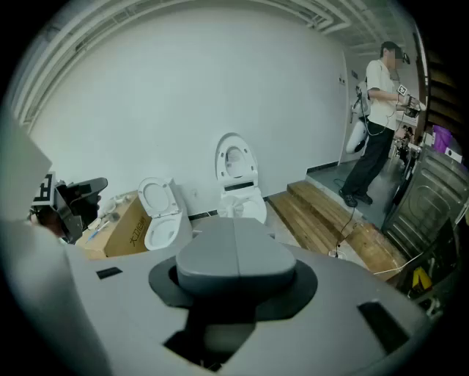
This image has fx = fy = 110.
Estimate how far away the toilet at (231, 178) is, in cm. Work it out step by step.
Physical size ≈ 40.2 cm
Edge pixels: (217, 180), (257, 177)
Size in pixels = √((257 − 217)² + (180 − 177)²) = 40 px
Depth = focal length × physical size / size in pixels = 110 × 40.2 / 40 = 110.5 cm
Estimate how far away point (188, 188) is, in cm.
124.0
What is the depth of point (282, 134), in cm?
118.9
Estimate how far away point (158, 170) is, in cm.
105.9
